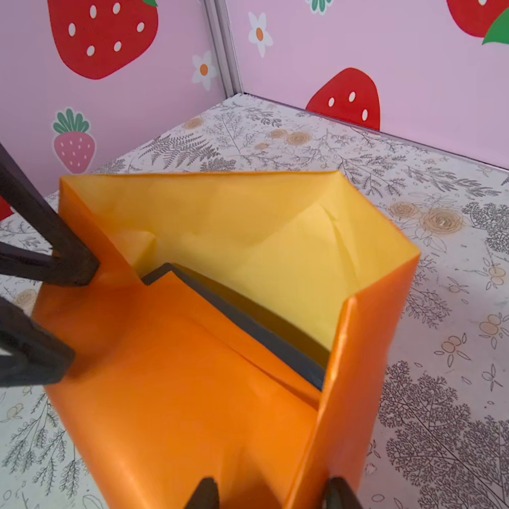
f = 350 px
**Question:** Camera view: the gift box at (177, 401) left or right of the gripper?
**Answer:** Left!

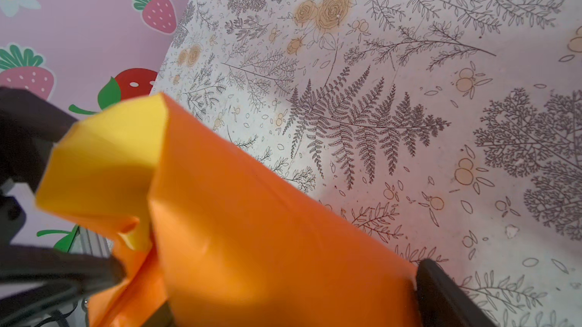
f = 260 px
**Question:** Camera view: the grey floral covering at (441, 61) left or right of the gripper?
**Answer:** Right!

